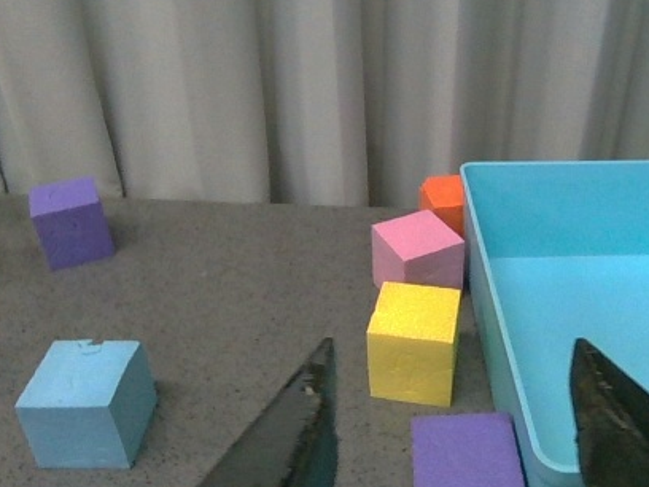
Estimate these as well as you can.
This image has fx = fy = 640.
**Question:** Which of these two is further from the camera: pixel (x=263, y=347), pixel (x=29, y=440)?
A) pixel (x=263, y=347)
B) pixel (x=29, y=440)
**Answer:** A

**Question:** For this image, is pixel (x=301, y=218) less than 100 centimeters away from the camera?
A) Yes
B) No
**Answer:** A

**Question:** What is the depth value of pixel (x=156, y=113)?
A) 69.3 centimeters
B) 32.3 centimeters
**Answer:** A

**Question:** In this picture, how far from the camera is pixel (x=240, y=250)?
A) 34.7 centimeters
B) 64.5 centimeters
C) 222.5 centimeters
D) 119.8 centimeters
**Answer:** B

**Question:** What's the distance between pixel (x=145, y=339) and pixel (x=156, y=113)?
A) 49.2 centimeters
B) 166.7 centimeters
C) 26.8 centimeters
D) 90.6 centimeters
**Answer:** C

